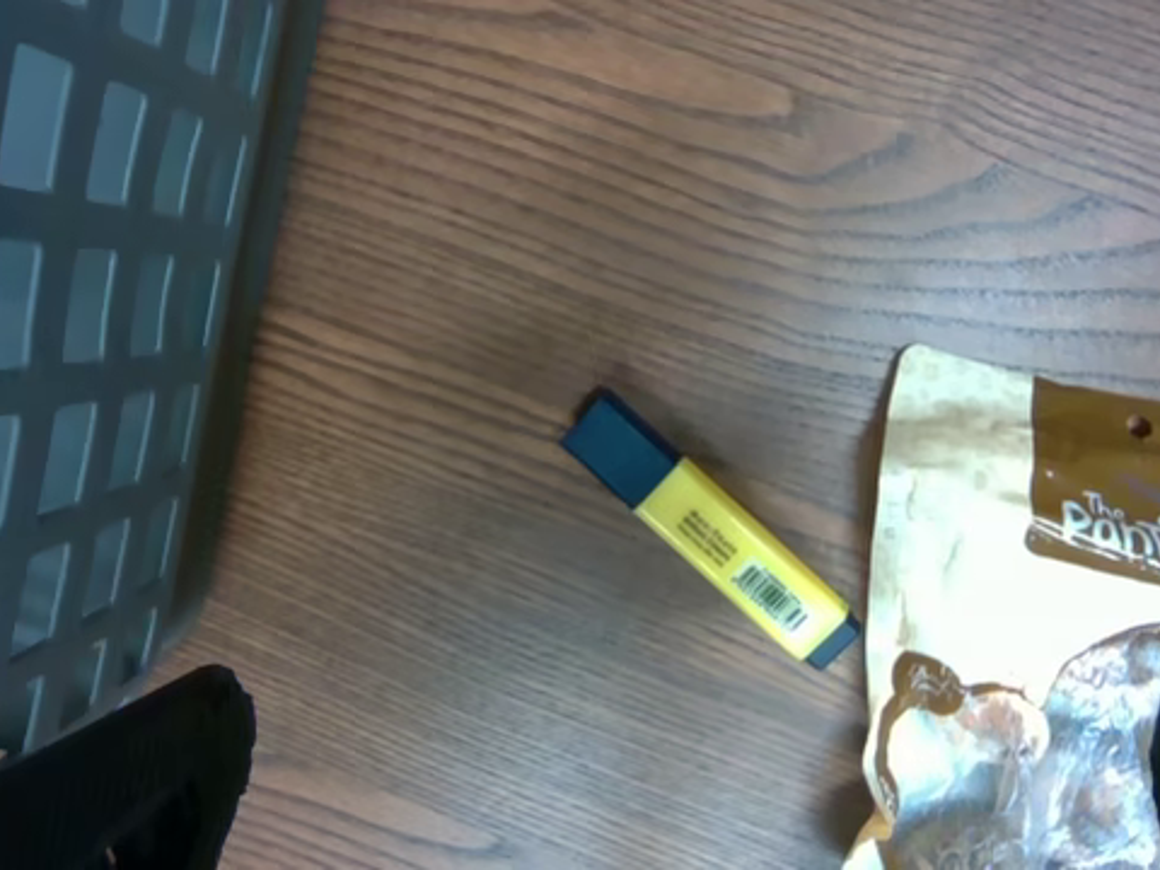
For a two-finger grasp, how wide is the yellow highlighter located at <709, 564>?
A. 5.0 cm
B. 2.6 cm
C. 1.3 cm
B
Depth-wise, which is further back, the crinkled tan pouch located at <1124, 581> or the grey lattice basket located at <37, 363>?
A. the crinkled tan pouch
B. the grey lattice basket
A
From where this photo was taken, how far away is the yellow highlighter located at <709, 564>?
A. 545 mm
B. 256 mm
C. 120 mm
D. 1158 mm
B
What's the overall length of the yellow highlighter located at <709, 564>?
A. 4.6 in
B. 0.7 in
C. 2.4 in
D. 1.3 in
A
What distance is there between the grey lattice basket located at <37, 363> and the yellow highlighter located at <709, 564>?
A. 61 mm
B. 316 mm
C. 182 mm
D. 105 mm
C
